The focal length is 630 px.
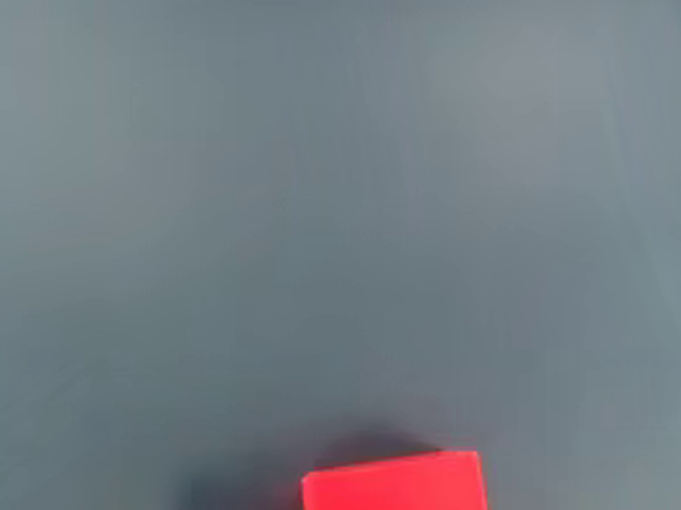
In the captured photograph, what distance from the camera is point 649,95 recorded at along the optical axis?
0.192 metres

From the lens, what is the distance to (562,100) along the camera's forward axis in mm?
190

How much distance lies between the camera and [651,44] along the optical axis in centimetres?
19.7

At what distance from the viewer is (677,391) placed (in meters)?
0.163
